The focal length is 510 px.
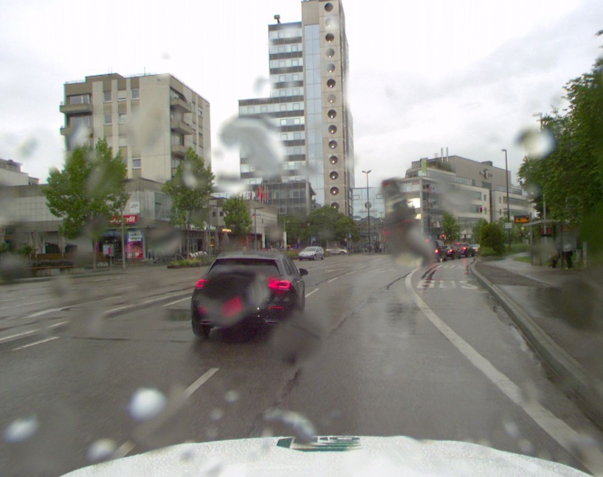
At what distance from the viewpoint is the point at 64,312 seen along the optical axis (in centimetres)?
1161

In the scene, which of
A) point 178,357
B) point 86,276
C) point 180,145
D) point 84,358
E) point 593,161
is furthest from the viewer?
point 180,145

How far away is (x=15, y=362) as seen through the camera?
6.49m

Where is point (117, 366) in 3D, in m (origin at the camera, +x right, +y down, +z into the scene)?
(-2.24, 1.54, 6.25)

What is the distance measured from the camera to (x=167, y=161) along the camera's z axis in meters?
65.2

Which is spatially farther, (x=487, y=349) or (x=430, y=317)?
(x=430, y=317)

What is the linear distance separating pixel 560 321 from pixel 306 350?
488 centimetres

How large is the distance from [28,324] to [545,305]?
1108cm

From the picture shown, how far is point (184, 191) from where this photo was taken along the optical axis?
161ft

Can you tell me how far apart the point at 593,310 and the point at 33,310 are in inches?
498

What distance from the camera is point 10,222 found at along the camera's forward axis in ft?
147

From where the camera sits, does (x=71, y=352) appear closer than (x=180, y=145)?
Yes

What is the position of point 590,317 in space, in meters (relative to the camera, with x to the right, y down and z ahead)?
(5.56, 1.50, 9.62)

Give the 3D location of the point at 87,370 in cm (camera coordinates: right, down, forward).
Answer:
(-258, 157, 618)

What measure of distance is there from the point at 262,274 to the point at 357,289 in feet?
33.0

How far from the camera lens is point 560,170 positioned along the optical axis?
18.1 meters

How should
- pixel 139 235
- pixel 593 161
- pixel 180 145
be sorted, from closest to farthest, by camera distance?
pixel 593 161, pixel 139 235, pixel 180 145

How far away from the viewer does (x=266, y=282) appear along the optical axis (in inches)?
302

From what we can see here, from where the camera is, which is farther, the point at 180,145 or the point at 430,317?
the point at 180,145

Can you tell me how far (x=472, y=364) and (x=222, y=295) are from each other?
3661 millimetres

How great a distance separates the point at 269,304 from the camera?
7.56 metres

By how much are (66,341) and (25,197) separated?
48.8 meters

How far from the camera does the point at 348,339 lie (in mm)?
8146
